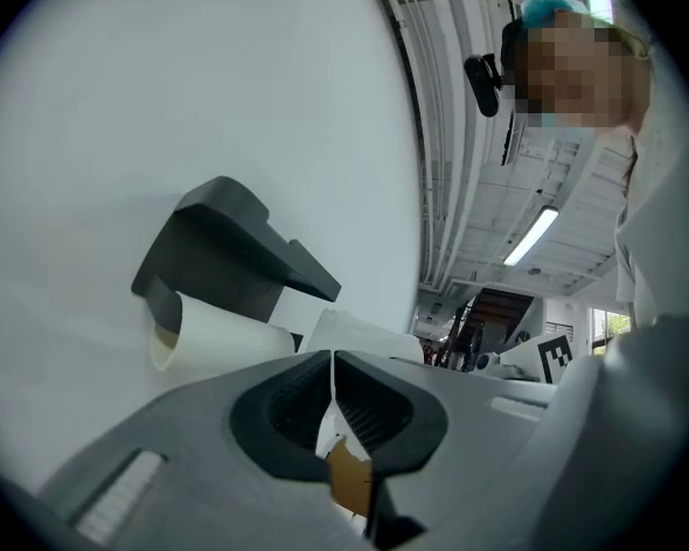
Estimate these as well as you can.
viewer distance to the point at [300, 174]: 24.1 cm
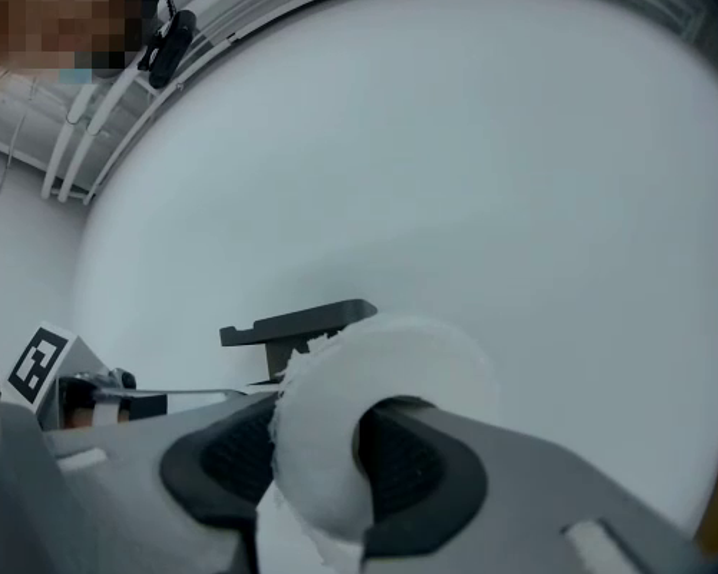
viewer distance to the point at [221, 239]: 37.9 cm
